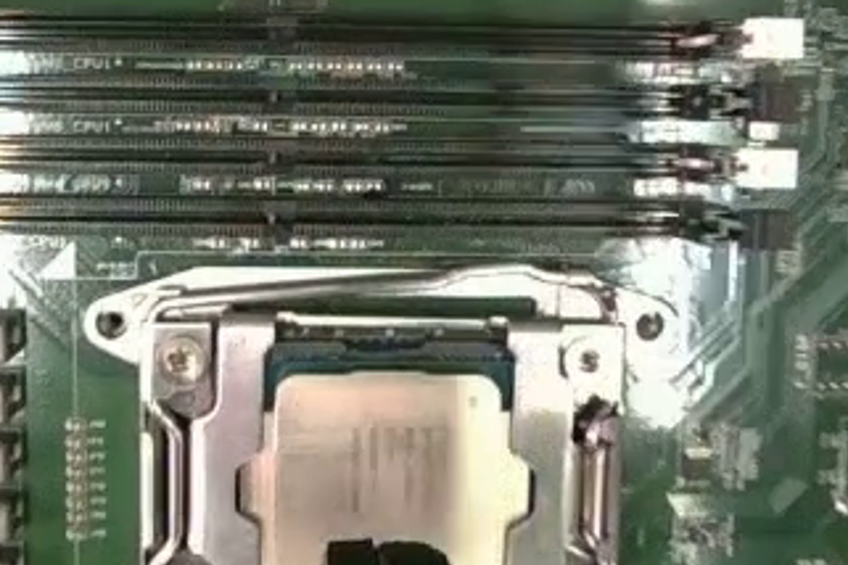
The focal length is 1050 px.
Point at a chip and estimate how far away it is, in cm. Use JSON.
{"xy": [373, 452], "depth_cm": 17.7}
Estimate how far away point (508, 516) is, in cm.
18.1
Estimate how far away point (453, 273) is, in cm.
18.1
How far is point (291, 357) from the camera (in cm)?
17.8
